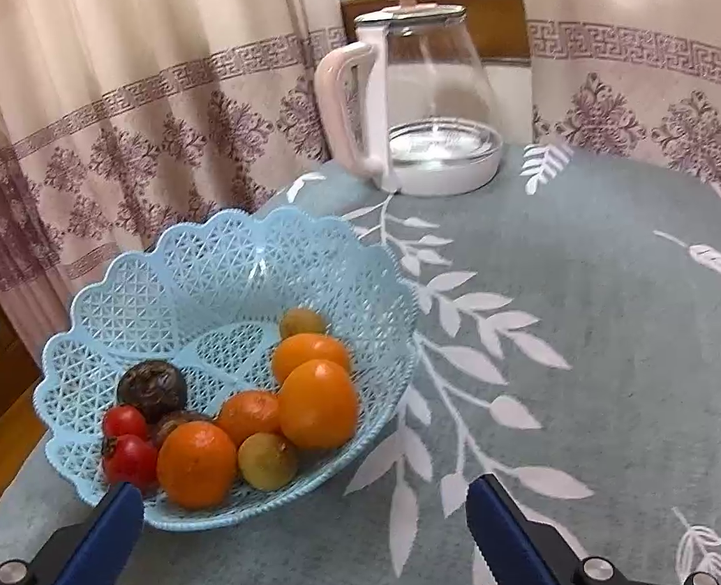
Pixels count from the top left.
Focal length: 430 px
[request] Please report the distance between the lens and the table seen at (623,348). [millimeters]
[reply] 231
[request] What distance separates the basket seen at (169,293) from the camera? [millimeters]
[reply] 281
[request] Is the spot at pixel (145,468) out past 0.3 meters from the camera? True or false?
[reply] False
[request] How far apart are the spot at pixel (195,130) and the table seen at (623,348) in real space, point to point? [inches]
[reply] 27.2
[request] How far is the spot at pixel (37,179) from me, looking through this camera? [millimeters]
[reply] 891
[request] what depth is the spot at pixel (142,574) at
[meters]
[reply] 0.152
